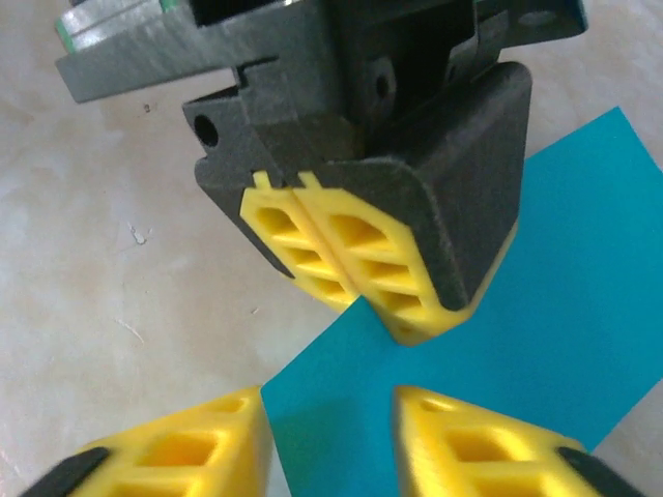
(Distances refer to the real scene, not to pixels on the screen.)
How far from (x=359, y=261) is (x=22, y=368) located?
4.35 inches

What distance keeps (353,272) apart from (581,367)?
4.21 inches

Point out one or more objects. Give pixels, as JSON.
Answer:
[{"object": "sheet", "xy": [539, 312]}]

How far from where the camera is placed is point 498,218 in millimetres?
82

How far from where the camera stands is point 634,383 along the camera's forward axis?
15.0 cm

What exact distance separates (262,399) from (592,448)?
12.2cm

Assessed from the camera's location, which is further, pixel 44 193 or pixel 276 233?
pixel 44 193

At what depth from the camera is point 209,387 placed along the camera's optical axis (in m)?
0.129

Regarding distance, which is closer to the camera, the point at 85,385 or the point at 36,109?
the point at 85,385

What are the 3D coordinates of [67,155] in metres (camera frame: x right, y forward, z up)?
(-0.097, 0.149, 0.036)

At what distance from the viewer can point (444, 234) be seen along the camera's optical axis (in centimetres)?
6.0

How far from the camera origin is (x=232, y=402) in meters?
0.081

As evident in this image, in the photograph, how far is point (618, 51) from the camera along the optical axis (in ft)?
0.806

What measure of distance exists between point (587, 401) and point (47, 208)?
7.85 inches

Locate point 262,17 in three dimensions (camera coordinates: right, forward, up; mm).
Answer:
(-8, 48, 28)

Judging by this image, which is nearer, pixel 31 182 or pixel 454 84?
pixel 454 84

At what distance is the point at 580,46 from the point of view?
24.0cm

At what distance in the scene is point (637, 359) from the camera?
15.2 cm
